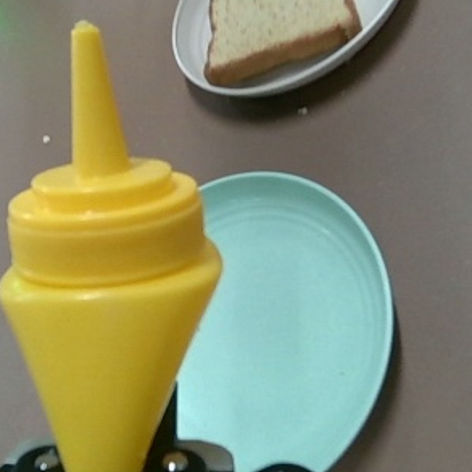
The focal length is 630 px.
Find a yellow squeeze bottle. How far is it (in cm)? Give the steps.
Position in the image: (105, 290)
Endpoints: (5, 274), (193, 329)
Size in the image = sqrt((193 - 5)**2 + (329 - 274)**2) = 196 px
Actual size ~ 3.5 cm
Depth = focal length * actual size / size in the image = 630 * 3.5 / 196 = 11.2 cm
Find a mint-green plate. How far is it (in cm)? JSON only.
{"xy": [284, 368], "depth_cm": 34.5}
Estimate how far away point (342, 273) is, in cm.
35.0
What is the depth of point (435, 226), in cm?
34.0
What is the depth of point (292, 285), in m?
0.36
